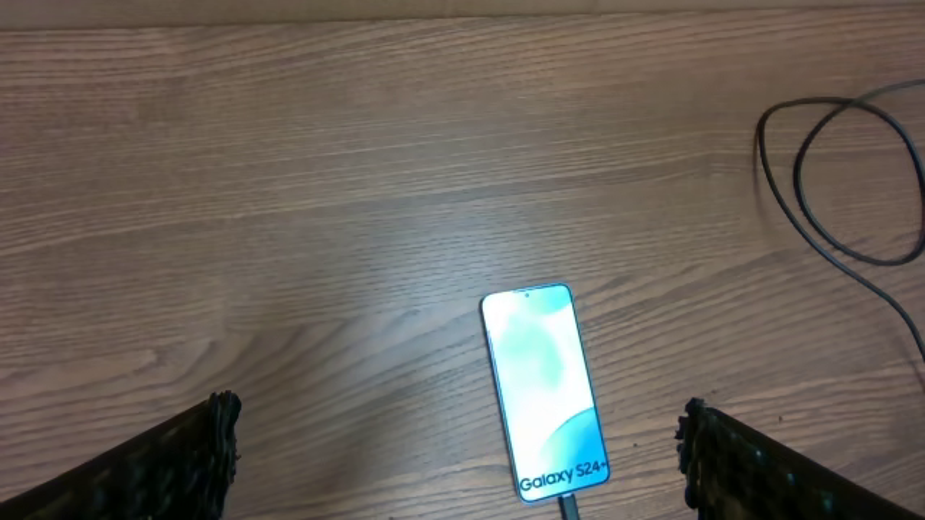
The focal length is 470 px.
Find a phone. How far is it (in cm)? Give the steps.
Pixel: (554, 432)
Edge pixels: (499, 400), (589, 382)
Span in the image = √((589 - 499)² + (400 - 382)²) = 92 px
True span ≈ 7.4 cm
Depth = focal length × true span / span in the image = 470 × 7.4 / 92 = 37.8 cm
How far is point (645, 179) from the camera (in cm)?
42.5
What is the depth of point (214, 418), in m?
0.093
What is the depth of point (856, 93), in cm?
49.3
